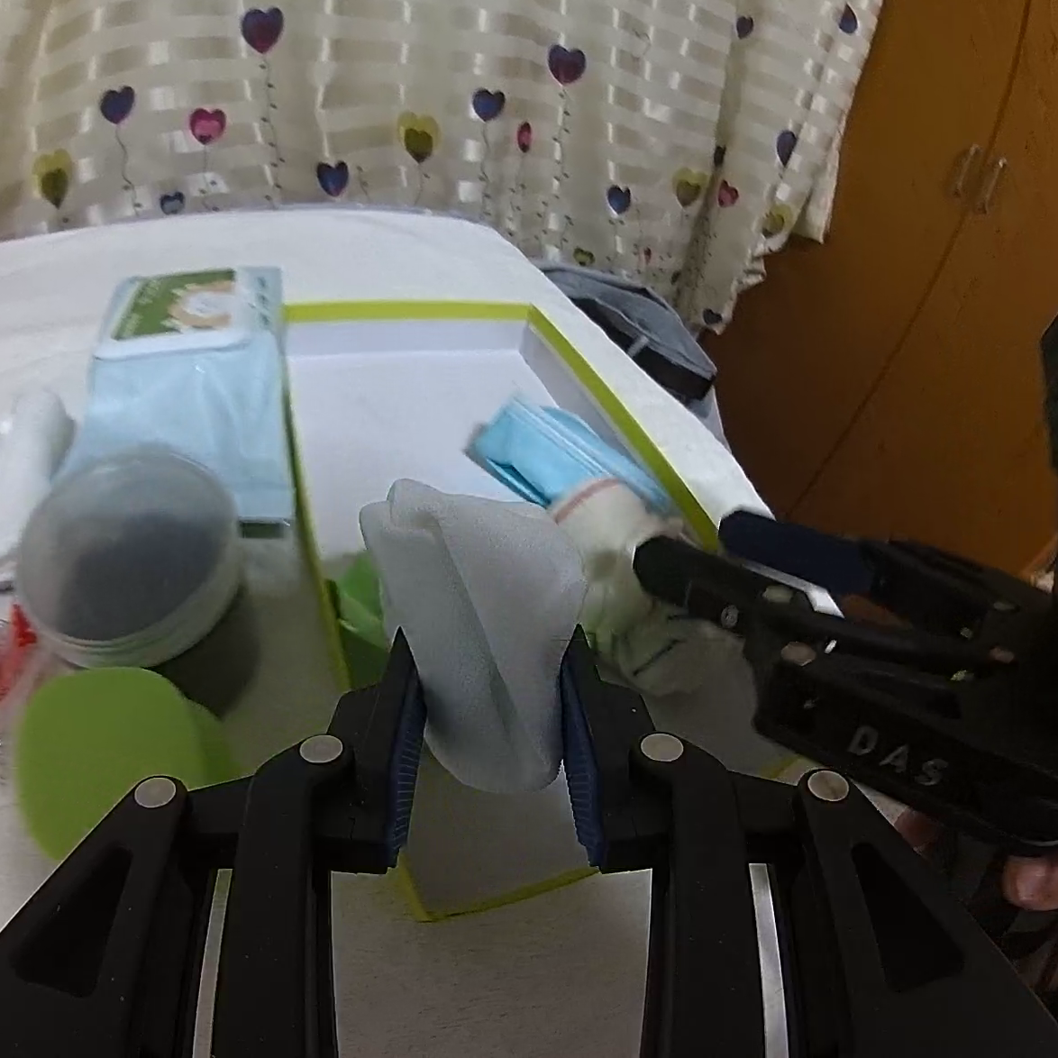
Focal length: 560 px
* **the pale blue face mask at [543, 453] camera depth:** 23.1 cm
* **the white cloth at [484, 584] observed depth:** 9.3 cm
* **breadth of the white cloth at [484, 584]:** 3.2 cm
